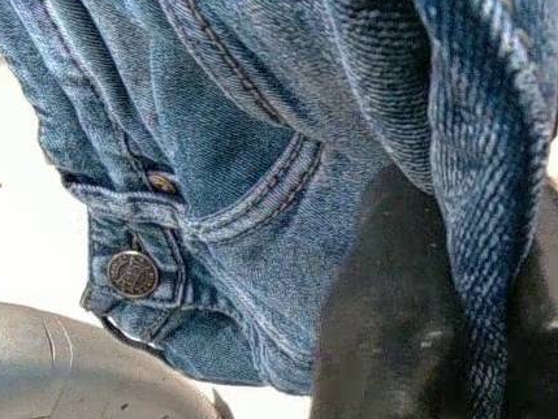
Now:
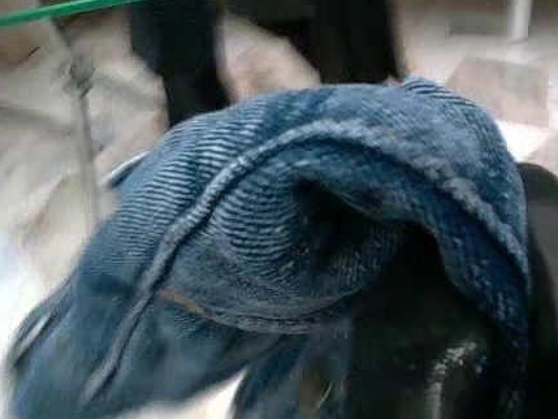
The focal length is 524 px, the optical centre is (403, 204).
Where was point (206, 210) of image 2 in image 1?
moved
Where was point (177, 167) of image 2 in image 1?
moved
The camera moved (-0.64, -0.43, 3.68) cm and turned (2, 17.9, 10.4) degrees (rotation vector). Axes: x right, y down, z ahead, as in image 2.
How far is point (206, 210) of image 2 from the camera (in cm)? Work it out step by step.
In image 1: it moved, so can't triangulate
Depth ~ 6.6 cm
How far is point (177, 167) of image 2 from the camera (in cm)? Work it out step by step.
In image 1: it moved, so can't triangulate
Depth ~ 7.0 cm
